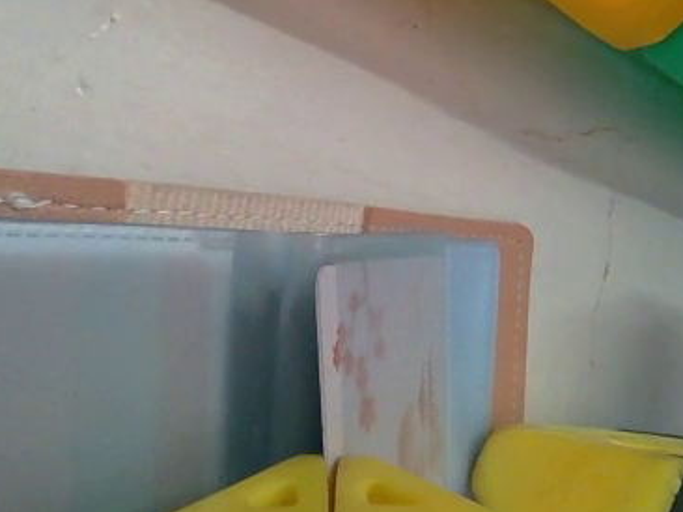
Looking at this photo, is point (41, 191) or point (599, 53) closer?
point (41, 191)

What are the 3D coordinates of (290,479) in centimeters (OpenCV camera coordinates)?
(-0.6, 2.5, 8.5)

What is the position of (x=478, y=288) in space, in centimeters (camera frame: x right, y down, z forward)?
(2.8, 0.7, 15.4)

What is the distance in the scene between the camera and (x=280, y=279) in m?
0.126

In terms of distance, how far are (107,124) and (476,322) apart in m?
0.084

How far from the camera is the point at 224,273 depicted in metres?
0.120

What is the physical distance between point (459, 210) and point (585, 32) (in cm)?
6.1

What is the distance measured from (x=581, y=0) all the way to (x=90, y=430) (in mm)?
108

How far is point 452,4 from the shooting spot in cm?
15.1

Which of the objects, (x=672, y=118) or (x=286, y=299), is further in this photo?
(x=672, y=118)

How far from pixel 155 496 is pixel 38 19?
0.073 m

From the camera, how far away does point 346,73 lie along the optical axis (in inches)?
5.34

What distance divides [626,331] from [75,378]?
0.139 meters

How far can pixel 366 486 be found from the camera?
0.275 feet

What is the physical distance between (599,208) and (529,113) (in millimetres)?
34

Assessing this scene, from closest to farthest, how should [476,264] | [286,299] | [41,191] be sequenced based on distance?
[41,191] < [286,299] < [476,264]

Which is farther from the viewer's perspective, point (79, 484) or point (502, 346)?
point (502, 346)

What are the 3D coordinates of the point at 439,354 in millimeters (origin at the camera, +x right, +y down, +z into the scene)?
(18, 18, 140)

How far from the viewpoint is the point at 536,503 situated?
138 millimetres

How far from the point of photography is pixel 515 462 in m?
0.145

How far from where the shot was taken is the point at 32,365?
0.336ft

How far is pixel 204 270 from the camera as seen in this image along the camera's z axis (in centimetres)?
11.8

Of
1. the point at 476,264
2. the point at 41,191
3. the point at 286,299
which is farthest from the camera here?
the point at 476,264
